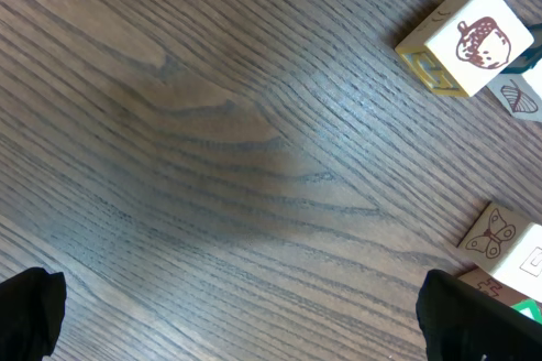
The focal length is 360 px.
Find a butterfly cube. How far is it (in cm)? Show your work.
Position in the image: (526, 255)
Endpoints: (503, 283), (535, 224)
Span in the image = √((535 - 503)² + (283 - 224)²) = 67 px
Actual span ≈ 3.0 cm
Distance = focal length · actual span / span in the image = 360 · 3.0 / 67 = 16.1 cm
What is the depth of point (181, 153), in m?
0.183
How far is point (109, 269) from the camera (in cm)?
19.9
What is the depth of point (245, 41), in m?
0.170
